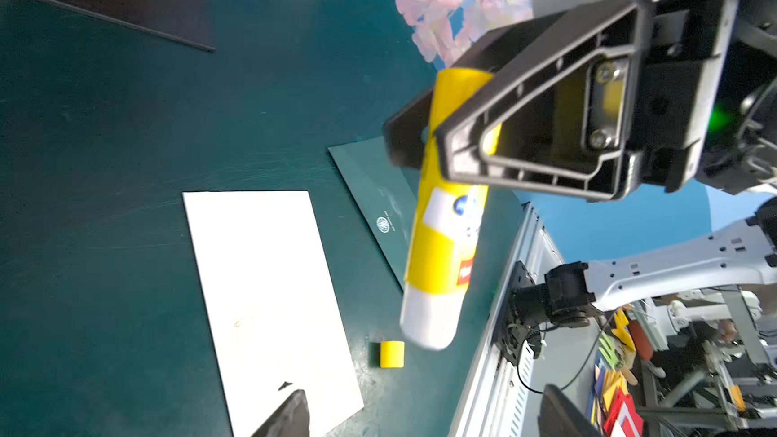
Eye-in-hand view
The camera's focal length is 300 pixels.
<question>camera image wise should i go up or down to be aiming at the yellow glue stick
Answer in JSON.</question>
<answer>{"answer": "up"}</answer>
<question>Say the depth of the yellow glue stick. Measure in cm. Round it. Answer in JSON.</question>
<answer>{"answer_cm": 11}</answer>
